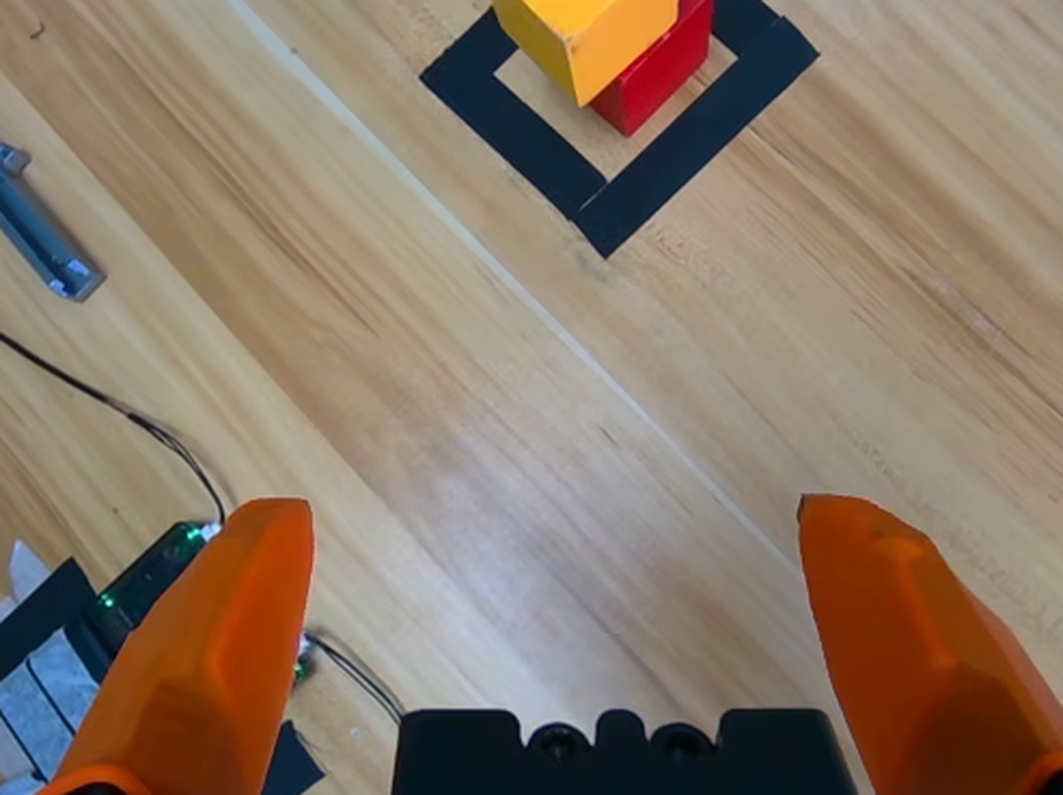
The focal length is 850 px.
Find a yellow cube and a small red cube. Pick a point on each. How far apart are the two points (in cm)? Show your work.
Yellow cube: pixel (583, 7), depth: about 22.8 cm
Small red cube: pixel (675, 57), depth: about 27.9 cm
Difference across the image: about 3.6 cm
Depth difference = 27.9 - 22.8 = 5.1 cm
Distance = sqrt(difference across the image^2 + depth difference^2) = sqrt(3.6^2 + 5.1^2) = 6.2 cm
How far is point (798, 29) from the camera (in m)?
0.294
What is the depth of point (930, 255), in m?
0.283
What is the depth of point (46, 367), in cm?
33.8
